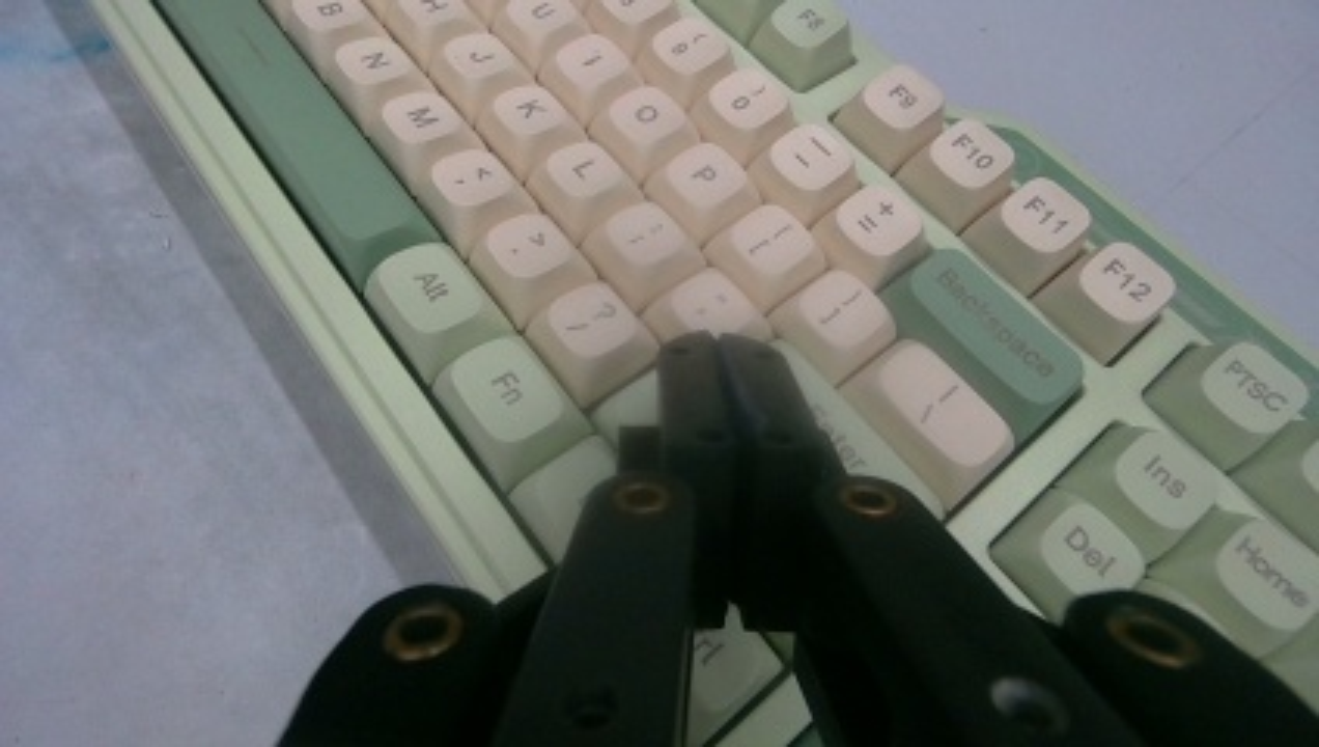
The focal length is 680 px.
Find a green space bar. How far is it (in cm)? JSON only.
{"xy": [365, 216], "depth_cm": 12.0}
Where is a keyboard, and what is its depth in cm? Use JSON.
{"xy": [533, 185], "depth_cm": 13.1}
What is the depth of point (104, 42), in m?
0.17
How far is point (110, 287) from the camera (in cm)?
13.7
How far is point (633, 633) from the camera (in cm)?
5.6
